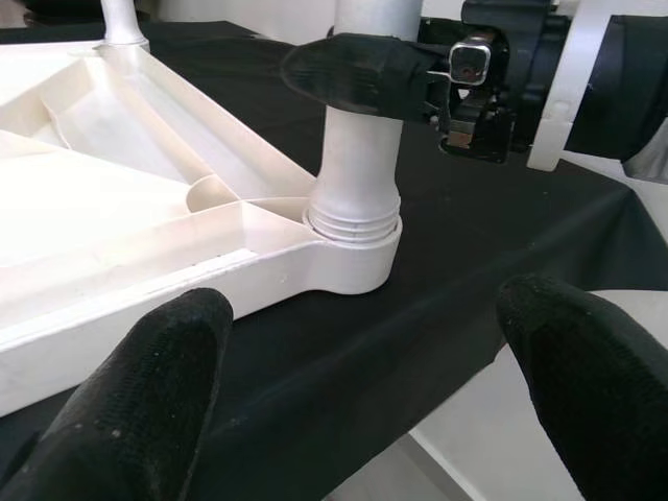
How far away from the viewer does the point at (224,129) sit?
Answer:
34.0 cm.
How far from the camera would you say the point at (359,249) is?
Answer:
23.3 cm.
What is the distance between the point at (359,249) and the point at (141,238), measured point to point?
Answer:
11.0 cm.
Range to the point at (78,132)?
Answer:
33.2 cm.
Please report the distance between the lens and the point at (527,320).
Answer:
8.7 cm.
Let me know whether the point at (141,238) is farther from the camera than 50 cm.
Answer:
No.
